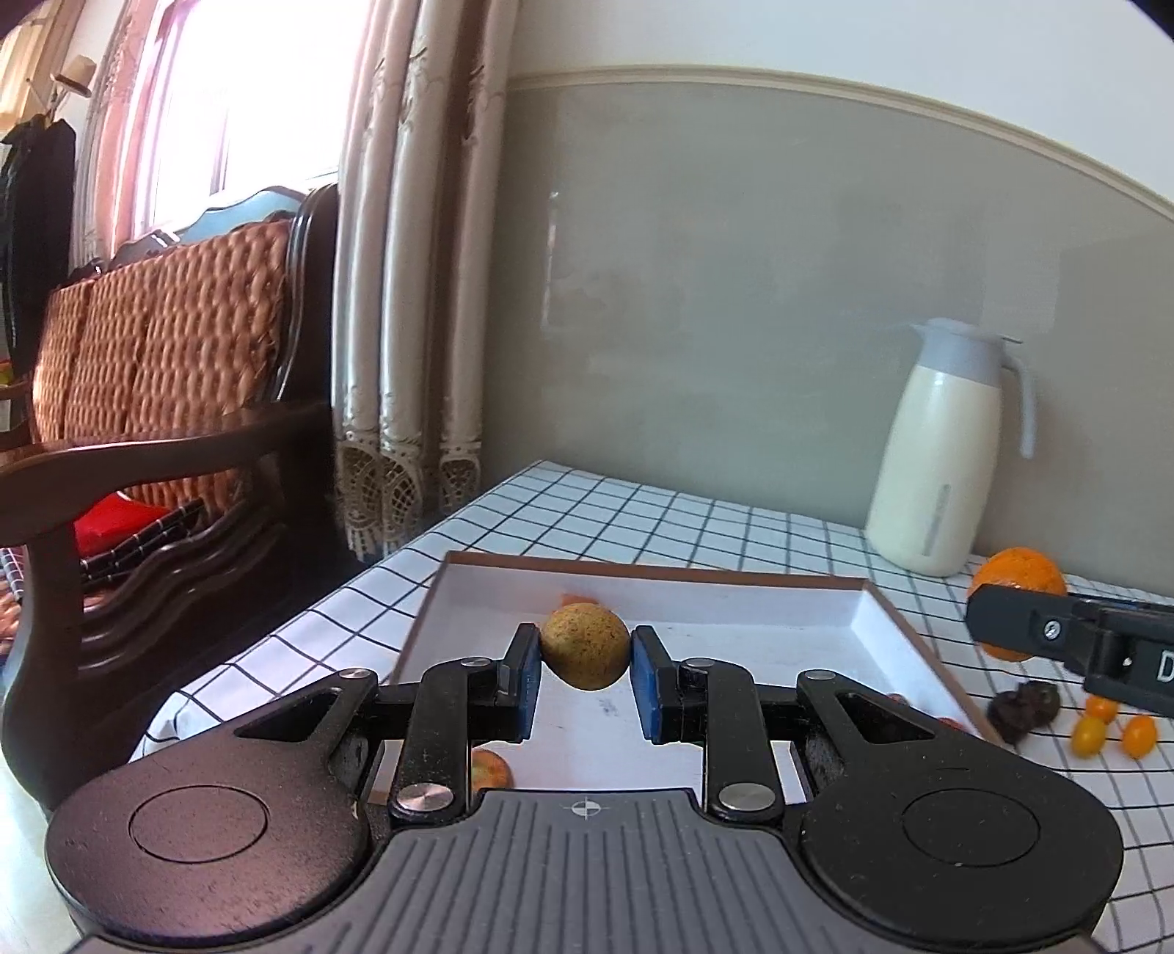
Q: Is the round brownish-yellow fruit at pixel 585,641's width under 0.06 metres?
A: Yes.
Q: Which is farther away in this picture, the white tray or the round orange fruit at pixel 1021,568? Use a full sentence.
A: For the white tray versus the round orange fruit at pixel 1021,568, the deeper object is the white tray.
